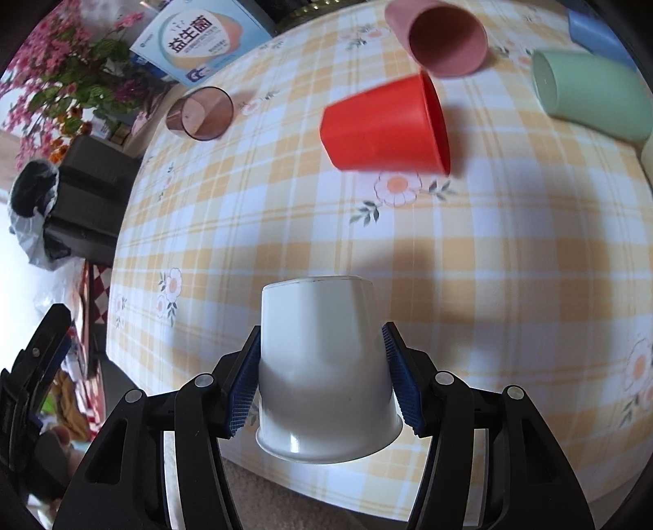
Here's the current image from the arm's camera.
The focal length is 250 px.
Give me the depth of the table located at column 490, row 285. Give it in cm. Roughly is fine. about 12 cm
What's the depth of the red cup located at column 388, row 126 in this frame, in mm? about 105 mm
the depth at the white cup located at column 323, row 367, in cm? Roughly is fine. about 8 cm
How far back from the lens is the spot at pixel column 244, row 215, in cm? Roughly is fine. about 21 cm
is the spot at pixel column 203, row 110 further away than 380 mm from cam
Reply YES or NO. NO
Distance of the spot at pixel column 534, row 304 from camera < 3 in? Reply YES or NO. NO
